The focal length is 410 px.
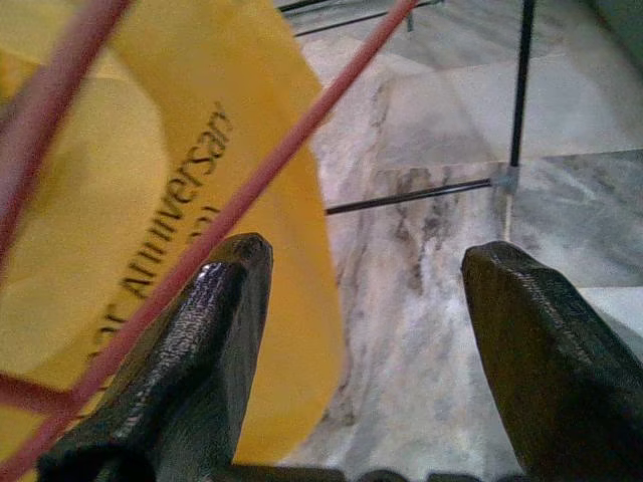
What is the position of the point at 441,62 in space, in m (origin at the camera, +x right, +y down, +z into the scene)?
(0.315, -0.456, 1.060)

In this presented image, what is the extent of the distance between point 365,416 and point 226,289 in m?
0.73

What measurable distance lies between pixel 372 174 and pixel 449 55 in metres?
0.41

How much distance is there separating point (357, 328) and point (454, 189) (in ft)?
1.23

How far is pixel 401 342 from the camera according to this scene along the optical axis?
773 millimetres

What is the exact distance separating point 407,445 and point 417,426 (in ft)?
0.12

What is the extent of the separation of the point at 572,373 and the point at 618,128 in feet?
3.48

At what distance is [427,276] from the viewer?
82.1 centimetres

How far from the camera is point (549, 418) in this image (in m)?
0.06

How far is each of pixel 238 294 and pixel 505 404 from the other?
0.05 m

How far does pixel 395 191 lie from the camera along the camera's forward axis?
3.028ft

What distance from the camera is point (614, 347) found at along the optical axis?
0.197 ft

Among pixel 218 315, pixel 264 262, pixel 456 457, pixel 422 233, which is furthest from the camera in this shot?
pixel 422 233

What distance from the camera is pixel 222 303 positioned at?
6.7 centimetres

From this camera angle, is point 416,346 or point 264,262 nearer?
point 264,262

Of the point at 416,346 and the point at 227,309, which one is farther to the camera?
the point at 416,346

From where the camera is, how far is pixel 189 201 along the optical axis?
21.3cm

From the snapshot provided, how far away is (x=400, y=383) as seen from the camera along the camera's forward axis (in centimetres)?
74.0

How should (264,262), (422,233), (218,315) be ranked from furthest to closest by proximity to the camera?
(422,233), (264,262), (218,315)

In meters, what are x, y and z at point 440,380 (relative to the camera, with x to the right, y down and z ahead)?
(0.214, 0.258, 0.730)

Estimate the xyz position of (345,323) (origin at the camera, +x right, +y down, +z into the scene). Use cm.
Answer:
(4.7, 17.4, 81.3)

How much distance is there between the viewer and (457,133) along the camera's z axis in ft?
3.15

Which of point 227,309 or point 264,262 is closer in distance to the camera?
point 227,309
